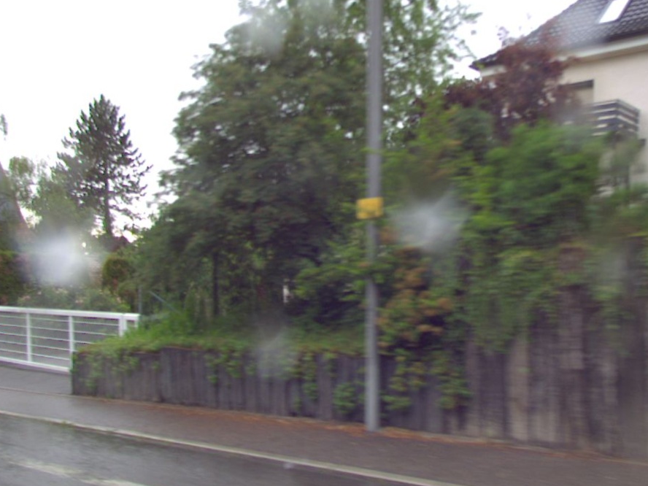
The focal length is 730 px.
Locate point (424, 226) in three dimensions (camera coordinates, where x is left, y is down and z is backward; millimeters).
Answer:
(-1242, -190, -8948)

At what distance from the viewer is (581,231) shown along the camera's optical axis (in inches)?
268

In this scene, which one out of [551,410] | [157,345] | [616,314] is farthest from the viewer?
[157,345]

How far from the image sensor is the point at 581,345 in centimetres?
643

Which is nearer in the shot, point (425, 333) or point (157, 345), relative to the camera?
point (425, 333)

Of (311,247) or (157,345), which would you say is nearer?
(311,247)

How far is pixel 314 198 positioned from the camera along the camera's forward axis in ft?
32.6

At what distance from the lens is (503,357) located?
707cm

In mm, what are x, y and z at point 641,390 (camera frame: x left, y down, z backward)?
(-2726, 1228, -6087)

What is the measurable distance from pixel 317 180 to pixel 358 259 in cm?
138

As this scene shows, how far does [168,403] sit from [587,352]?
644cm

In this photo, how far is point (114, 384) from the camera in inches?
460

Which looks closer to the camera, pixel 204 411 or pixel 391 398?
pixel 391 398

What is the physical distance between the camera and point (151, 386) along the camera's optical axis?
11071mm

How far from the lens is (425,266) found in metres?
7.47

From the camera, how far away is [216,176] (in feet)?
32.1

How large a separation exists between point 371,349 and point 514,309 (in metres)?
2.02

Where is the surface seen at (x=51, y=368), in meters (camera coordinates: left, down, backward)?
(5.93, 2.67, -15.91)

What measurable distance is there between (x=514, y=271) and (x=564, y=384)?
1.11 metres

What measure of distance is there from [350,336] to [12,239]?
28391 millimetres

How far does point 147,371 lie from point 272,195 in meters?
3.68

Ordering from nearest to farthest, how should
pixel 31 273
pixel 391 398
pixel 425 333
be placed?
pixel 425 333 → pixel 391 398 → pixel 31 273

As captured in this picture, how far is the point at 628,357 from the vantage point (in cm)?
611
